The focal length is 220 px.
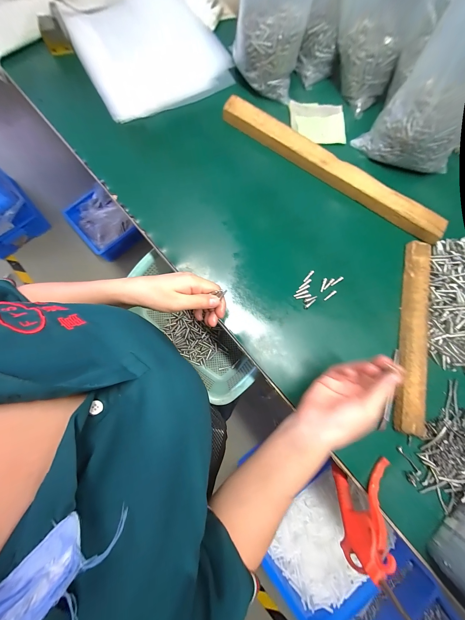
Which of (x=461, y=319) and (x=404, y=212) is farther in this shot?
(x=404, y=212)

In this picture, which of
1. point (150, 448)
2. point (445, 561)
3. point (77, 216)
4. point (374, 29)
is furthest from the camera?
point (77, 216)

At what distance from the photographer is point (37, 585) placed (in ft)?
0.31

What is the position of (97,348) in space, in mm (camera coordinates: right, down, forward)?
(-126, 36, 207)

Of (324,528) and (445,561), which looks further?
(324,528)

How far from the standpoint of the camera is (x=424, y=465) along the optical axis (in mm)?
315

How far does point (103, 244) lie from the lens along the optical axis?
100.1 cm

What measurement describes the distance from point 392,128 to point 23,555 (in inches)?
24.23

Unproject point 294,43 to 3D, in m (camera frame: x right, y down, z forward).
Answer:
(0.105, -0.448, 0.373)

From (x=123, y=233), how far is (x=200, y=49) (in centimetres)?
73.3

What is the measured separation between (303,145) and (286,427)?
18.21 inches

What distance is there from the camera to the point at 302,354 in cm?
34.8

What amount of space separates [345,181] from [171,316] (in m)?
0.42

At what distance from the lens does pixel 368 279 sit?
37.8 centimetres

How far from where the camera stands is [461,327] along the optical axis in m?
0.33

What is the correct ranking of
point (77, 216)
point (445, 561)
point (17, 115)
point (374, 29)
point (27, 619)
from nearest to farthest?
point (27, 619) → point (445, 561) → point (374, 29) → point (77, 216) → point (17, 115)

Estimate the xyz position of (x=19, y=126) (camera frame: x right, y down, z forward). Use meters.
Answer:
(-1.229, -1.058, 1.282)

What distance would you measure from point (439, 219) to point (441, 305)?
149mm

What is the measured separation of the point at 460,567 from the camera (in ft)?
0.84

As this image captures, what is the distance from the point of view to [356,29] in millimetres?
383

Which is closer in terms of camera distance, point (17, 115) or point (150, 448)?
point (150, 448)

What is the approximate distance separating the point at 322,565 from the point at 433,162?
3.031ft

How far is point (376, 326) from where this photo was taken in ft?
1.19
